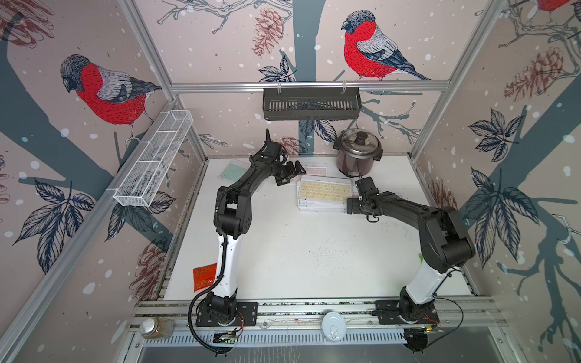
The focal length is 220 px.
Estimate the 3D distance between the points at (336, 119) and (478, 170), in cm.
62.0
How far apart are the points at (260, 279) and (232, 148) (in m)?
0.705
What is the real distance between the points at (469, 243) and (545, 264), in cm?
30.5
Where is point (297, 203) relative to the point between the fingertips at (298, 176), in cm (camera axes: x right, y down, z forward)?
-0.7, 12.2, -1.2
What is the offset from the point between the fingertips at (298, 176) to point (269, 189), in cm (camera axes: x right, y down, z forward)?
-14.8, 6.3, 8.7
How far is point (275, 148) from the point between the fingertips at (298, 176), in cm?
21.7
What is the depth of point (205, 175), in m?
1.160
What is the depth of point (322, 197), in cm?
101.3
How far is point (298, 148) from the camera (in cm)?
124.8
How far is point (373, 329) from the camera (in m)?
0.722
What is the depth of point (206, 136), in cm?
117.5
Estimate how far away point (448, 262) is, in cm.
48.4
